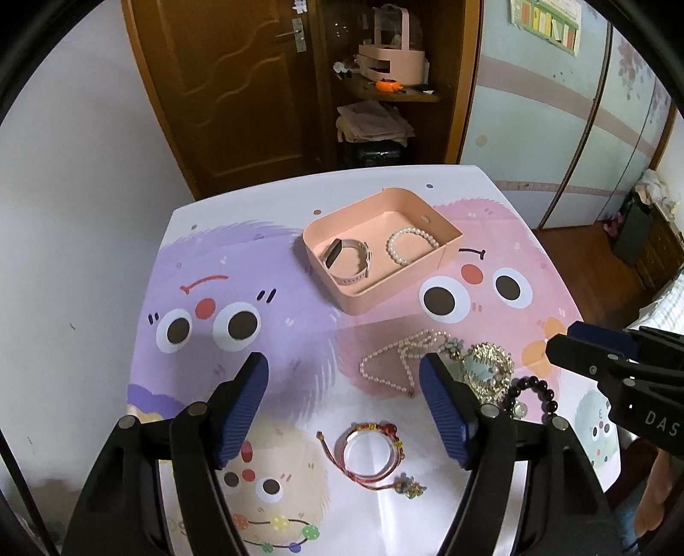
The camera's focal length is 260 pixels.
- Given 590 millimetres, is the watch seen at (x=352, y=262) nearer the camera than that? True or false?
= true
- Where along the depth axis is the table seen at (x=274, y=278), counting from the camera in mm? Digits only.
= 344
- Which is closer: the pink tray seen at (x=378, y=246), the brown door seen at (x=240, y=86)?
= pink tray
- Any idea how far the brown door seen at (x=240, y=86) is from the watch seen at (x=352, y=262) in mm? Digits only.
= 1238
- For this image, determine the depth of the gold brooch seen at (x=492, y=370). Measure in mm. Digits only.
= 253
